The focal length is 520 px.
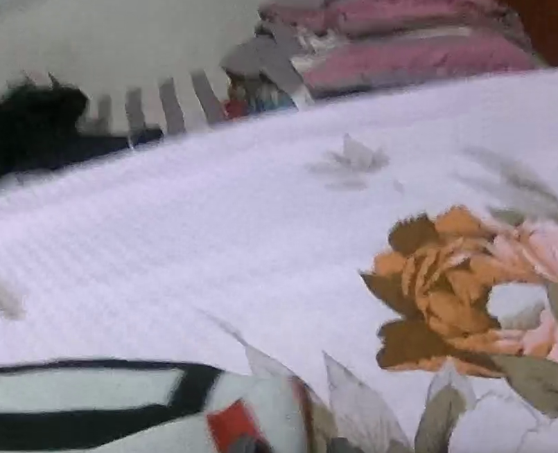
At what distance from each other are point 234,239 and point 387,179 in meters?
0.101

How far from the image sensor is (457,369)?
0.612 ft

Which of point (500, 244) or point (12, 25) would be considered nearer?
point (500, 244)

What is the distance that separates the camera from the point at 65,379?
0.669 feet

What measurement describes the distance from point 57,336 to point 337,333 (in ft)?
0.448

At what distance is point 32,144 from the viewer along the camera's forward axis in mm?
1060

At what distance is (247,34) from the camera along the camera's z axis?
1.687 metres

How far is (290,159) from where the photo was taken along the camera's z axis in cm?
34.7

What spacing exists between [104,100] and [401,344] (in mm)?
1568

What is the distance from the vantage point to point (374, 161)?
1.085 feet

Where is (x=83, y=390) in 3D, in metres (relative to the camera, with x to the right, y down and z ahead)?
(-0.083, 0.066, 0.197)

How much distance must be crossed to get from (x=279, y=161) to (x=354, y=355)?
0.177 m

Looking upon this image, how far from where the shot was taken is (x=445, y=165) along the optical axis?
314 mm

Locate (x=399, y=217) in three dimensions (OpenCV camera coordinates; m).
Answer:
(0.065, -0.006, 0.275)

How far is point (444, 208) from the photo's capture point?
276 millimetres

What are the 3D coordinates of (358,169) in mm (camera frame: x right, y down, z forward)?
(50, -37, 323)

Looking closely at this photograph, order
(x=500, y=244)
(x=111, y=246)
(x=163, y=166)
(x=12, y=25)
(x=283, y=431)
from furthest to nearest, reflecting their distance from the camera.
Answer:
(x=12, y=25) > (x=163, y=166) > (x=111, y=246) > (x=500, y=244) > (x=283, y=431)

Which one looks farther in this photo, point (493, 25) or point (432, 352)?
point (493, 25)

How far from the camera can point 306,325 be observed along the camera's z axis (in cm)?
21.9

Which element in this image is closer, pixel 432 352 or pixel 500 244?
pixel 432 352

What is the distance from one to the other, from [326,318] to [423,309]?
4.3 centimetres

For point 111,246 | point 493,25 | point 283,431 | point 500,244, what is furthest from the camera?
point 493,25

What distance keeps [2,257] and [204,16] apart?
4.965 ft
